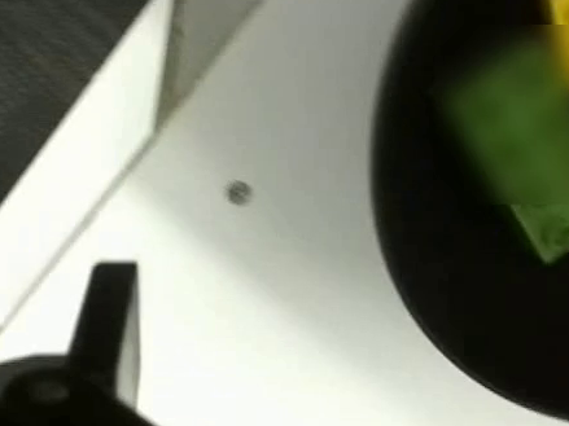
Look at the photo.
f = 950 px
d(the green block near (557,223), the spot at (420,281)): 5.5 cm
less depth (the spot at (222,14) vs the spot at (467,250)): The spot at (467,250)
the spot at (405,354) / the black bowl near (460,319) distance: 7.8 cm
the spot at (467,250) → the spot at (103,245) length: 12.2 cm
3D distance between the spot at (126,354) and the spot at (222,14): 42.7 cm
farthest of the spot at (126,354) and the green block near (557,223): The green block near (557,223)
